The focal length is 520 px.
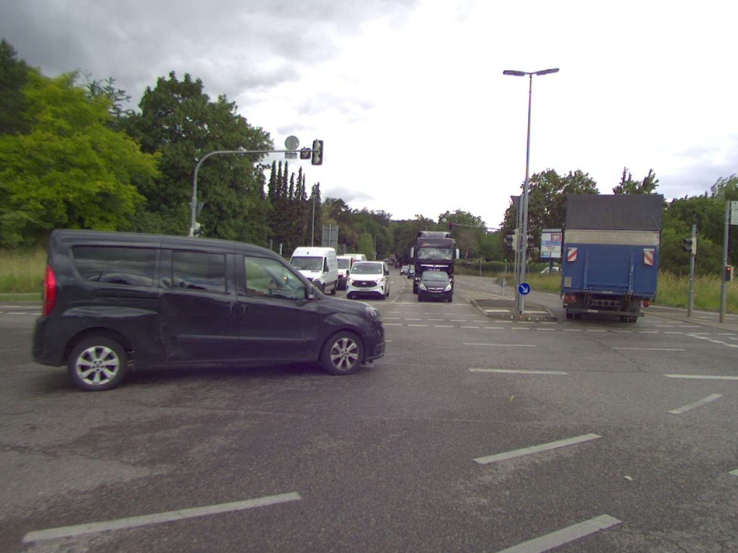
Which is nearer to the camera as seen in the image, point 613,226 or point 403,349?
point 403,349

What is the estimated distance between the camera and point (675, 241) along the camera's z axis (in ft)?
114

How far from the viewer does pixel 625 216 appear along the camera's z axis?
14.8 metres

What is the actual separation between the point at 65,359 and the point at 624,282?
45.9 feet

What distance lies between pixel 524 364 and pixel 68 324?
6.47 metres

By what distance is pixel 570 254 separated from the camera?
15.3 meters

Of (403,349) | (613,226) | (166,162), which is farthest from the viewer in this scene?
(166,162)

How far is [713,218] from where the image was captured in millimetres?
47693

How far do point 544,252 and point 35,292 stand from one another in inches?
1983

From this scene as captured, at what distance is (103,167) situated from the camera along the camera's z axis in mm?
38257

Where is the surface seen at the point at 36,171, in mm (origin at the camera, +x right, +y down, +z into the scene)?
(-21431, -6509, 33625)

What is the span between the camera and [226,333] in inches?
259

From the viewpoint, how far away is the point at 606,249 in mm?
15008

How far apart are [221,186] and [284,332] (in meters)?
43.7

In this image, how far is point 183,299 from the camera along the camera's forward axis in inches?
250

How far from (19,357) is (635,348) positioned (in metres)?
10.4

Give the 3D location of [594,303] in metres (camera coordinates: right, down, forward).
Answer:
(6.74, 0.77, 15.53)

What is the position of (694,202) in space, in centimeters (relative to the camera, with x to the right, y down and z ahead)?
(3589, -790, 5730)

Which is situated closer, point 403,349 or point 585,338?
point 403,349

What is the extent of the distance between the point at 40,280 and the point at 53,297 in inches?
8.7

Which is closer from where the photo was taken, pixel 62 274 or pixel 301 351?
pixel 62 274

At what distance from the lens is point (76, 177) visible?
3405cm

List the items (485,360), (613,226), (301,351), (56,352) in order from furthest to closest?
(613,226), (485,360), (301,351), (56,352)
